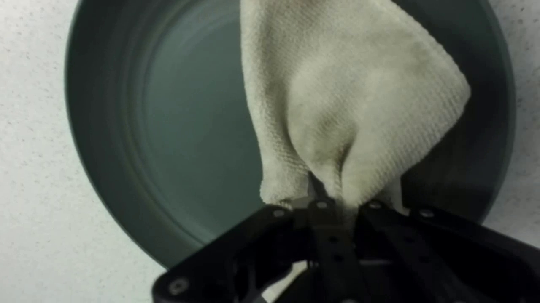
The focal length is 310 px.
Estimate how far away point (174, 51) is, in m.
0.199
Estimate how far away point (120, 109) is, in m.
0.219
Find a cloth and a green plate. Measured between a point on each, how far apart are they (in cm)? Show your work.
Cloth: pixel (359, 91), depth ≈ 15.0 cm
Green plate: pixel (163, 134), depth ≈ 22.5 cm
Gap across the image ≈ 12.2 cm
Depth gap = 22.5 - 15.0 = 7.5 cm
Total distance = sqrt(gap across the image^2 + depth gap^2) = sqrt(12.2^2 + 7.5^2) = 14.3 cm
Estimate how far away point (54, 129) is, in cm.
25.6
